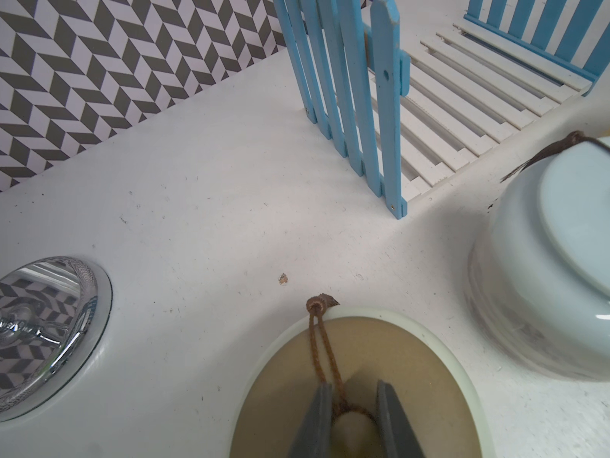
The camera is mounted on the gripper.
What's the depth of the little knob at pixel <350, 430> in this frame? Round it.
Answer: About 6 centimeters.
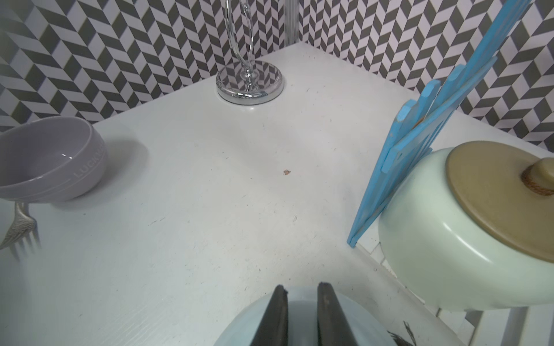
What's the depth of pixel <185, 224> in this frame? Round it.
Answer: About 25 centimeters.
